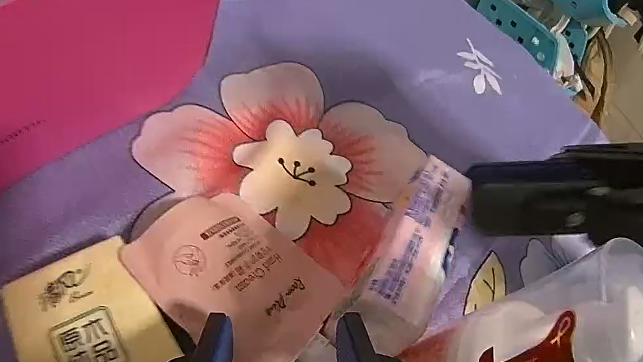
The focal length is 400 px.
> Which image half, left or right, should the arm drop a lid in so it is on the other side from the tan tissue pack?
Right.
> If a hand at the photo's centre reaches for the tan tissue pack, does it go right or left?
Left.
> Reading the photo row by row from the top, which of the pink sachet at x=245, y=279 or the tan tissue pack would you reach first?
The pink sachet.
